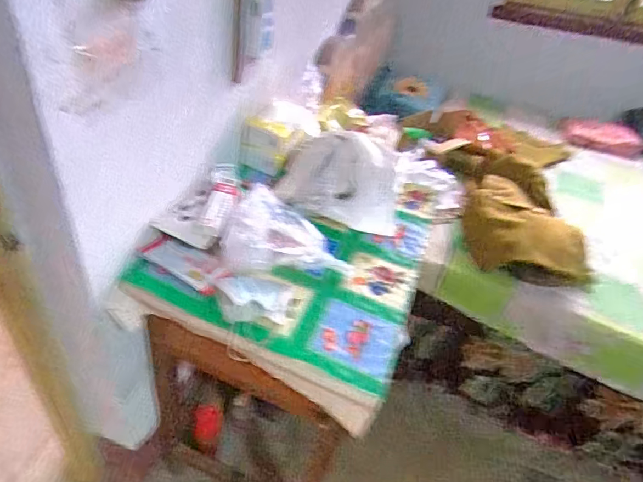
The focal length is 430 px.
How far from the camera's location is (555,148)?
1776 mm

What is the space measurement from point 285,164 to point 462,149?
0.72 m

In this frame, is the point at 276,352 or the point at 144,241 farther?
the point at 144,241

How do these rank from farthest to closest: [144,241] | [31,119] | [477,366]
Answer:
[477,366] > [144,241] > [31,119]

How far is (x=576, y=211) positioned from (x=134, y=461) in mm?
1672

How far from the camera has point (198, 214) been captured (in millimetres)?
782

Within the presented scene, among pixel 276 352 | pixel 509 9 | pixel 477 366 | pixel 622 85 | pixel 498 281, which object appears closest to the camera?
pixel 276 352

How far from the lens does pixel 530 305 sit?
1208 mm

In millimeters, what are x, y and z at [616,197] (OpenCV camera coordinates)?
(1053, -158, 1649)

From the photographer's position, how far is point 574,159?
5.739 ft

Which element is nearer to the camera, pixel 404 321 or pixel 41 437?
pixel 404 321

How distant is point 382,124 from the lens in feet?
4.92

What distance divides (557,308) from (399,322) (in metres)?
0.64

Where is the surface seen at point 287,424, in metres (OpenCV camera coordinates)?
(-0.104, 0.541, 1.265)

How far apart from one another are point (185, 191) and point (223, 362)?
373 millimetres

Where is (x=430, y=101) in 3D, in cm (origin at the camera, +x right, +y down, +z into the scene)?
(45.5, -58.8, 186.2)

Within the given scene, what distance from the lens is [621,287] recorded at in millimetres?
1206

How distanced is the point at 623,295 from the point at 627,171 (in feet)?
2.42

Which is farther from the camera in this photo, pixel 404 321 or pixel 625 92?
pixel 625 92

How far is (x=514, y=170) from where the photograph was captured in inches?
57.38

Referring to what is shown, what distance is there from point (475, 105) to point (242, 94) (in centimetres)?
115.3

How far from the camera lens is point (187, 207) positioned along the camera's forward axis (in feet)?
2.62

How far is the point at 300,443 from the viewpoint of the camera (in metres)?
1.26
